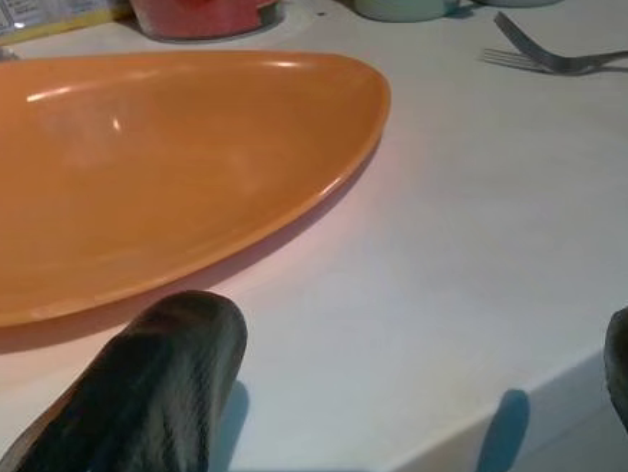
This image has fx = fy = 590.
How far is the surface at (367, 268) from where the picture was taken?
193 mm

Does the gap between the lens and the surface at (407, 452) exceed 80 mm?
Yes

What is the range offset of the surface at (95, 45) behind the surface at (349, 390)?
285 mm

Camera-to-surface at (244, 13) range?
415 mm

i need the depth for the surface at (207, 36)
418 mm

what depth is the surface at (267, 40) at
415 mm

